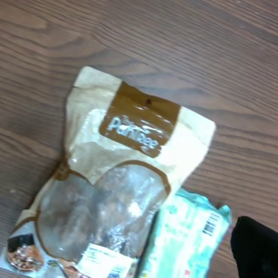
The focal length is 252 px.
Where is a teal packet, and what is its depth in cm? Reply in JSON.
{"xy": [183, 239], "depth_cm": 27.0}
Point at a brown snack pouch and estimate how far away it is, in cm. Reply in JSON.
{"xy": [117, 174], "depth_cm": 24.6}
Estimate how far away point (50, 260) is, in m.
0.251
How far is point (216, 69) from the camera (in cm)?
28.4
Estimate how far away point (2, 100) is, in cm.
26.5
